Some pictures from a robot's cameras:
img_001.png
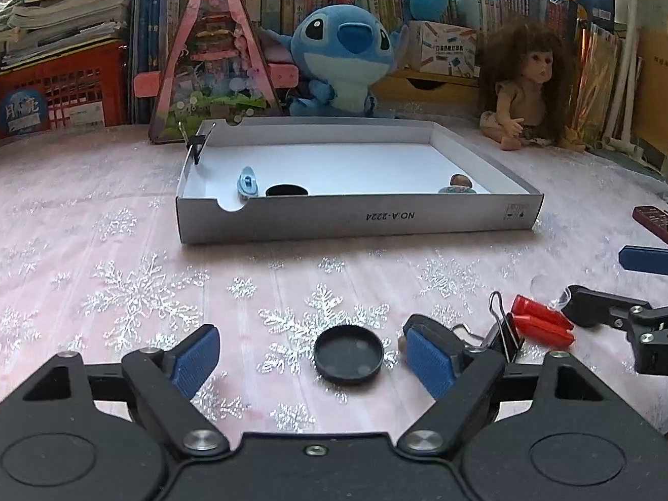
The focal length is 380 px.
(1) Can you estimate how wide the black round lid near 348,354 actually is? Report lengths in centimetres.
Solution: 3.4
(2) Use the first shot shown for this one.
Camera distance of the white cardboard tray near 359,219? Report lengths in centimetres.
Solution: 26.7
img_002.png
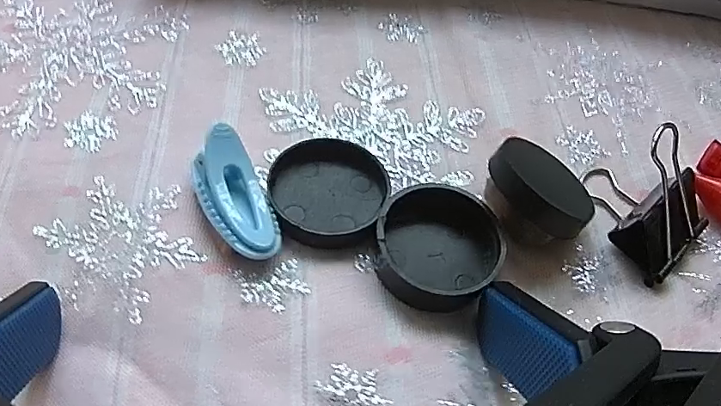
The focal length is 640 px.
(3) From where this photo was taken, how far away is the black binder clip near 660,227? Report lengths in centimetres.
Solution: 15.7
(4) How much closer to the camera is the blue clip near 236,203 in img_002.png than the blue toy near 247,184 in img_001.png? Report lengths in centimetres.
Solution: 15.2
